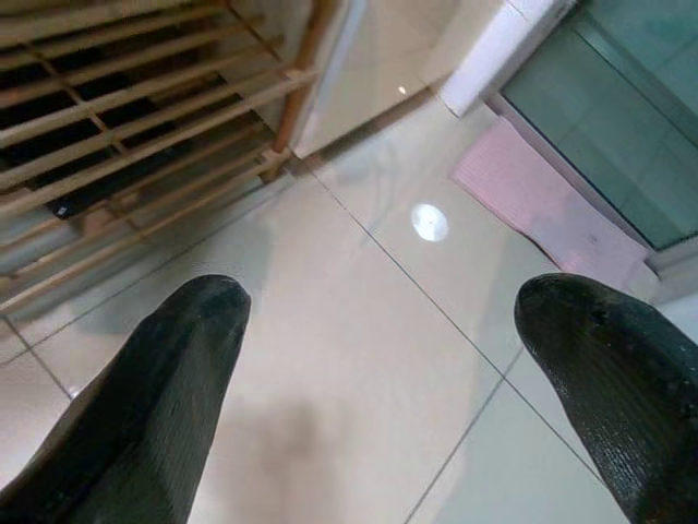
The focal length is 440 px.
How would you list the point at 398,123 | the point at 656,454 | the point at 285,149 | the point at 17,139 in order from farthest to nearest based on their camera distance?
the point at 398,123
the point at 285,149
the point at 17,139
the point at 656,454

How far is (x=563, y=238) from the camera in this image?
3.321 ft

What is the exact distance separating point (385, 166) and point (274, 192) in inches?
10.01

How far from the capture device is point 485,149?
1.05 meters

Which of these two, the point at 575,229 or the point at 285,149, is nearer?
the point at 285,149

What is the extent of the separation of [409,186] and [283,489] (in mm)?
617

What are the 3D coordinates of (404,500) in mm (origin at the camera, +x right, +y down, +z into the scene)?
(85, 374, 674)

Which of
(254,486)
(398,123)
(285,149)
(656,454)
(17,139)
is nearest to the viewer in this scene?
(656,454)

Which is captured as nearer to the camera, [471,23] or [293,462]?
[293,462]

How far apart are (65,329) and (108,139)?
310mm

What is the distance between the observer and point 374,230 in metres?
0.86

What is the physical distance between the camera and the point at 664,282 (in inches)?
42.14

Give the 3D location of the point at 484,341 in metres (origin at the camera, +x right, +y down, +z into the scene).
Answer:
(0.261, 0.161, 0.843)

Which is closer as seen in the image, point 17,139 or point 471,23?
point 17,139

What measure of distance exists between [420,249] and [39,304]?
0.64m

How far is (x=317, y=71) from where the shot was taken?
615 millimetres

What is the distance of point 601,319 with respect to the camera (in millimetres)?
72

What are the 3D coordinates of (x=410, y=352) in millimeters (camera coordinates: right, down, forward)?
(110, 169, 784)

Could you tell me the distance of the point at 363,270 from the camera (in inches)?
32.44

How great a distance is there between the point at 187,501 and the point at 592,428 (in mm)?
72

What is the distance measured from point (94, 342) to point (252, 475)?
290 millimetres

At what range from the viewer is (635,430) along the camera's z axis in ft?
0.22

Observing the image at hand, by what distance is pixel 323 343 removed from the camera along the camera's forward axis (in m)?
0.73
